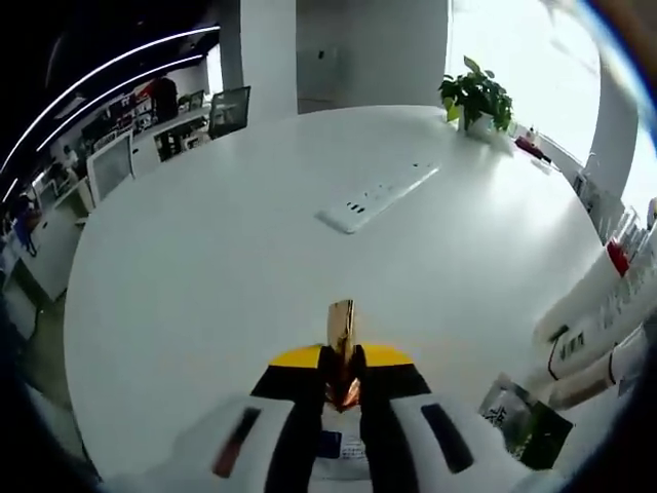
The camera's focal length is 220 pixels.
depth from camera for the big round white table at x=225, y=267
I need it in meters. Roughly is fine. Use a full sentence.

The depth of the big round white table at x=225, y=267 is 0.20 meters.

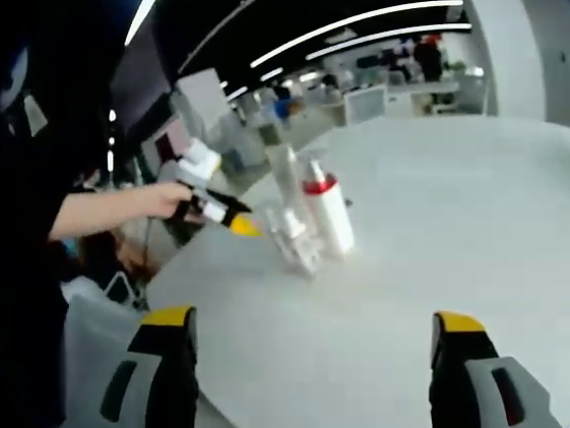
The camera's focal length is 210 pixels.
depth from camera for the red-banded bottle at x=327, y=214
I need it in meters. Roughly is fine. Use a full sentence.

The depth of the red-banded bottle at x=327, y=214 is 0.28 meters.

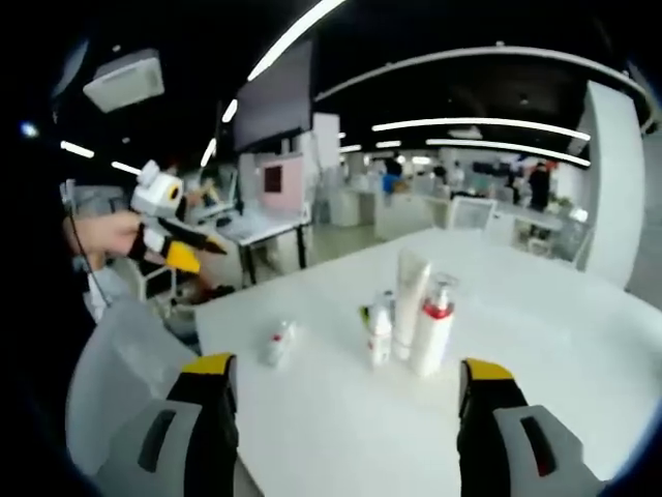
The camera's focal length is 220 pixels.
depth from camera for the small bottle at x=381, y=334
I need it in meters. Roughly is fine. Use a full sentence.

The depth of the small bottle at x=381, y=334 is 0.29 meters.

